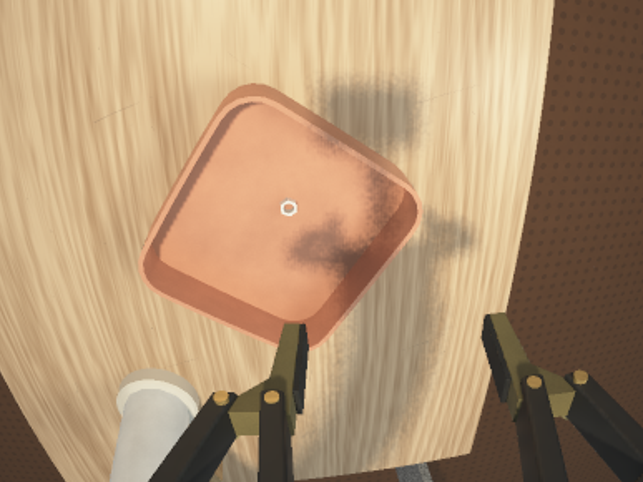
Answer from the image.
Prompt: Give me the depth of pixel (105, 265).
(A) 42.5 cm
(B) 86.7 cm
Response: (A) 42.5 cm

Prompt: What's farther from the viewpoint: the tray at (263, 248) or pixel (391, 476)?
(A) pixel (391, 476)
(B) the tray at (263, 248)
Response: (A) pixel (391, 476)

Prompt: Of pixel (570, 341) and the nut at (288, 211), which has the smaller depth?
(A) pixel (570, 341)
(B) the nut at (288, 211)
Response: (B) the nut at (288, 211)

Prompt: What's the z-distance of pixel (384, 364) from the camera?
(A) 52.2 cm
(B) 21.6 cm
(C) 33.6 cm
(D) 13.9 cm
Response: (A) 52.2 cm

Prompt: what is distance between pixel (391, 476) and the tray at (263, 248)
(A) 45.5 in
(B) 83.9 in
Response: (B) 83.9 in

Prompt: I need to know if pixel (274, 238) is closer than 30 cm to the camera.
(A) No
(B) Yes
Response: (A) No

